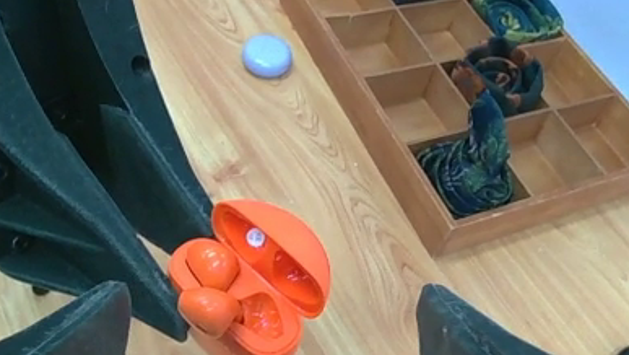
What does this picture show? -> A dark gripper is next to an open orange earbud case on a wood-grain table, with a smooth pale lavender object and a divided wooden box holding rolled patterned fabric nearby.
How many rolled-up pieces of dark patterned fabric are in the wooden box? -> Three.
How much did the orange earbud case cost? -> Can't tell from the photo.
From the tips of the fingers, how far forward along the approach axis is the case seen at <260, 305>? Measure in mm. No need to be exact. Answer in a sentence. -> The remaining forward travel before the fingers are even with the case seen at <260, 305> is 21 millimeters.
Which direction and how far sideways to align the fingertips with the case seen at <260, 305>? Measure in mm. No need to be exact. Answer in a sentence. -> The left/right gap between the gripper fingers and the case seen at <260, 305> measures 5 millimeters to the left.
